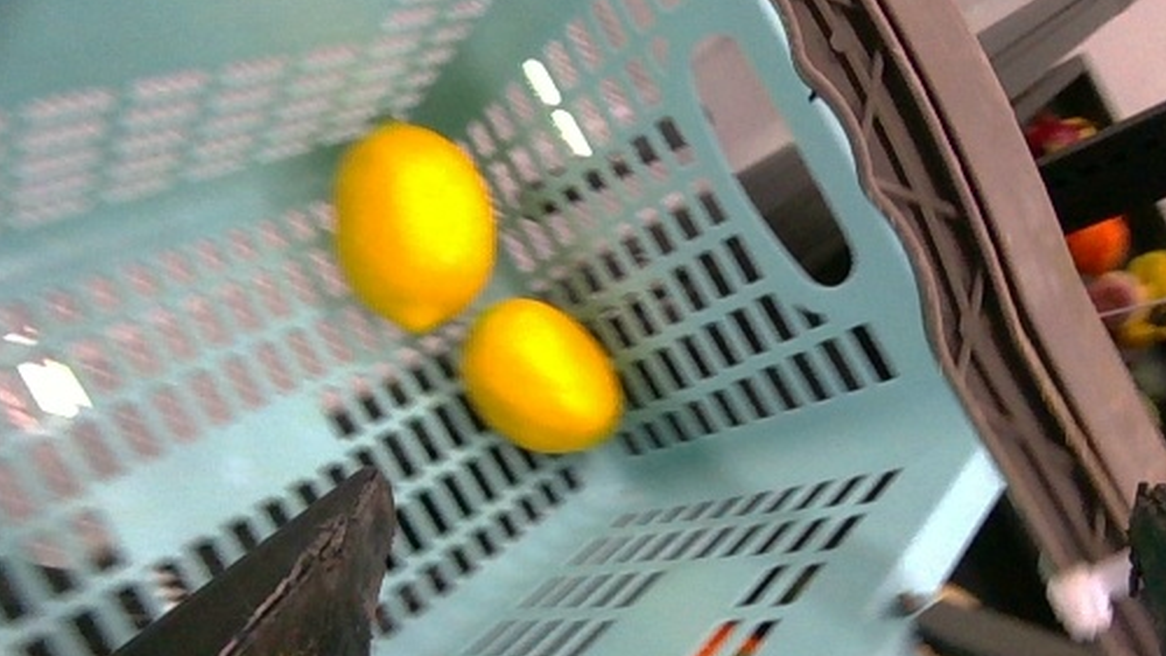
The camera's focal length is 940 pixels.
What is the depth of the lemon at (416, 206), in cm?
39.4
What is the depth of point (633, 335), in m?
0.440
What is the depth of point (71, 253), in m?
0.335
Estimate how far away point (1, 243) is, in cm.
31.7
